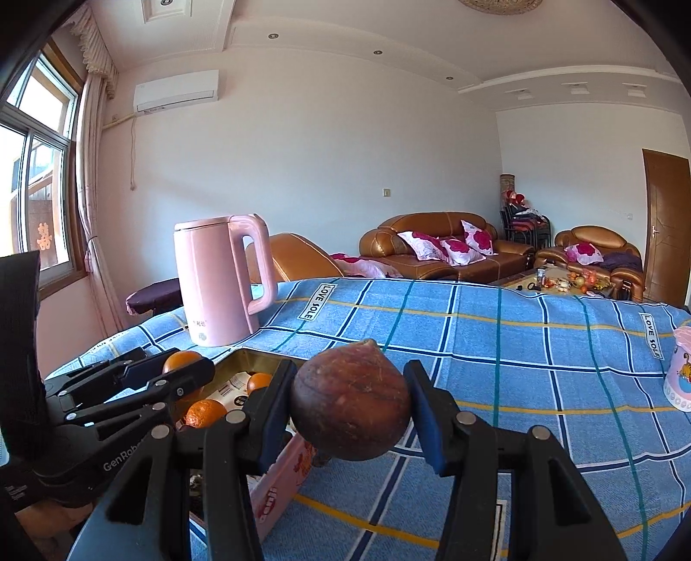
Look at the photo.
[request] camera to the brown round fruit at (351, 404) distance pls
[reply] The depth is 8.7 cm.
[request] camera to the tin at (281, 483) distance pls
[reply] The depth is 14.9 cm.
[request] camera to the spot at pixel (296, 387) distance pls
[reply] The depth is 9.8 cm.
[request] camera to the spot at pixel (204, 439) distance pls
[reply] The depth is 6.2 cm.
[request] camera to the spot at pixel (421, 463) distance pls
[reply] The depth is 18.4 cm.
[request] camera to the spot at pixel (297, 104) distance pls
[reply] The depth is 203.9 cm.
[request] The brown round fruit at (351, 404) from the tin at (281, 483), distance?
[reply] Straight line: 12.3 cm.
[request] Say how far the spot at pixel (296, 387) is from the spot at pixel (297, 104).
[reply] Somewhere around 275.6 cm.
